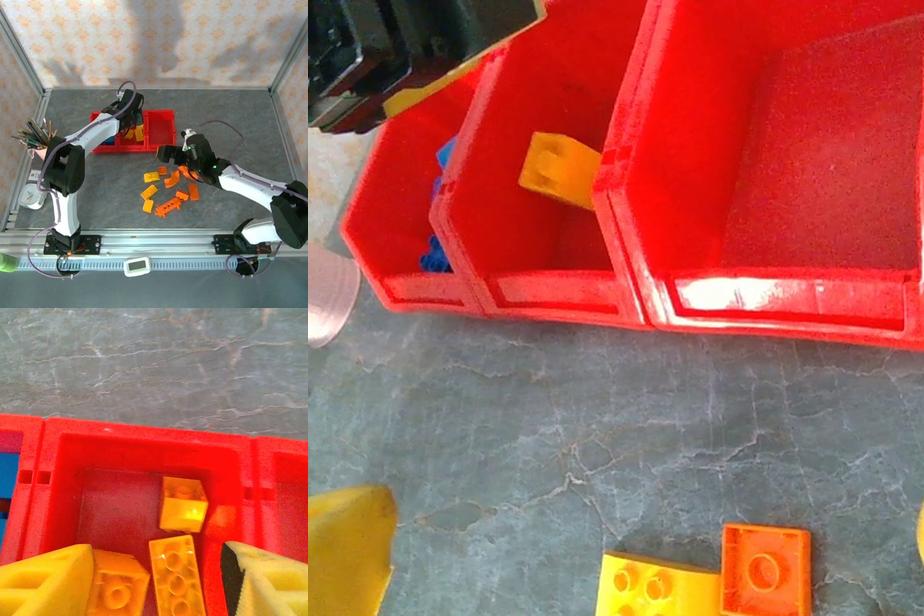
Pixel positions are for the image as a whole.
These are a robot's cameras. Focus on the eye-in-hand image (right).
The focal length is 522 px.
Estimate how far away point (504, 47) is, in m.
0.298
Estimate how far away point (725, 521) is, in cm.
21.7
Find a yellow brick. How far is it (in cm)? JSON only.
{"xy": [654, 602], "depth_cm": 19.8}
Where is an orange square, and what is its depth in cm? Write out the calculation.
Position in the image: (766, 575)
Opposite edges: (722, 576), (811, 576)
Span in pixels = 811 − 722 = 89 px
Actual span ≈ 3.3 cm
Distance from the camera = focal length × actual span / span in pixels = 522 × 3.3 / 89 = 19.4 cm
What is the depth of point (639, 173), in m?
0.206
